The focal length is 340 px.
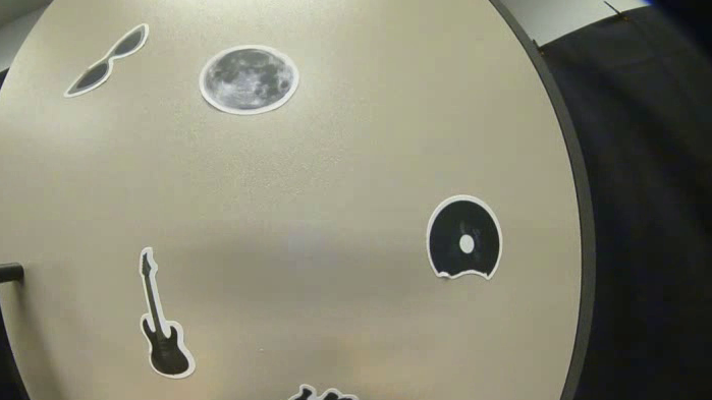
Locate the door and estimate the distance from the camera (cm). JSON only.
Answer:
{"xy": [288, 302], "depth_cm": 13.2}

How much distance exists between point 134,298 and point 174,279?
23 millimetres

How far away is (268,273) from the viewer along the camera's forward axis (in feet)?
0.436

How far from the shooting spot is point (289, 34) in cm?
16.5

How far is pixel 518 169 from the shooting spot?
0.183 m

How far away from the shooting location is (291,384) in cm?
12.4

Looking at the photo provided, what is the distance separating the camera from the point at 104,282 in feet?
0.367

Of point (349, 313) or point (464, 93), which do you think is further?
point (464, 93)

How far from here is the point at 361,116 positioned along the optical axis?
0.161 m

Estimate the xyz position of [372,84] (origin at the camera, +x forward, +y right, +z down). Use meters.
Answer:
(0.168, 0.011, -0.071)

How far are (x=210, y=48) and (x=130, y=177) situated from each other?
0.301ft

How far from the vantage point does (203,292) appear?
12.4cm

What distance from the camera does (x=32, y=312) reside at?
0.095 metres

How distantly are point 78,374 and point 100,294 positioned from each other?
53 millimetres

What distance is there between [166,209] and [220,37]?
0.116 metres

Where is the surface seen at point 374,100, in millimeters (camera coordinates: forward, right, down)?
(166, 11, -60)
